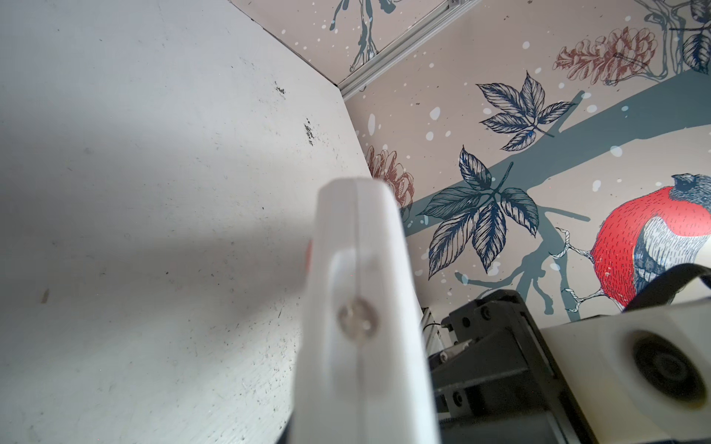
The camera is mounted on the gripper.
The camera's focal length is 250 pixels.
Input: How far back from the lens is point <648, 141>?
Output: About 0.534 metres
Input: depth of point <114, 39>
Output: About 0.251 metres
Input: Give me the direct distance from point <476, 185> to point <196, 416>.
Output: About 0.719 metres
